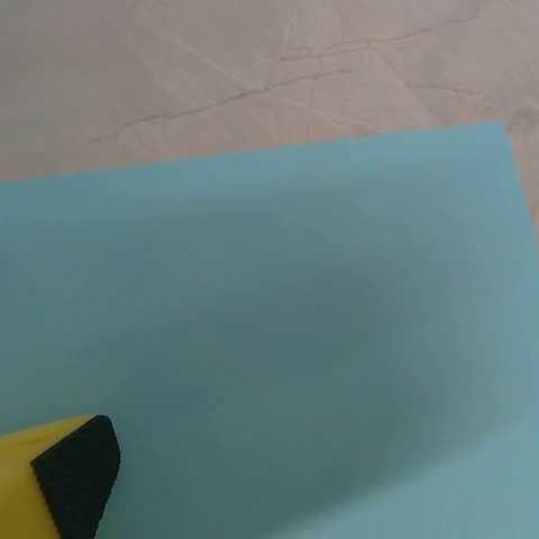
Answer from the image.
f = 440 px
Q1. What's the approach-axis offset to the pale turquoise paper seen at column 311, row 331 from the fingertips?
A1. ~1.1in

